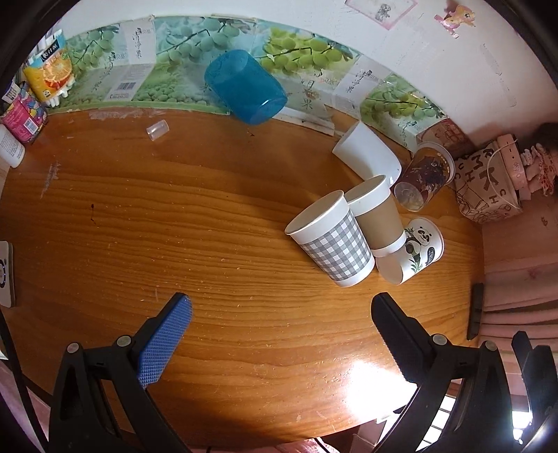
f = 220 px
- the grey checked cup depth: 18.8 cm
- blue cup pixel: (244, 87)
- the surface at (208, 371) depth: 18.4 cm
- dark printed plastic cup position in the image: (424, 178)
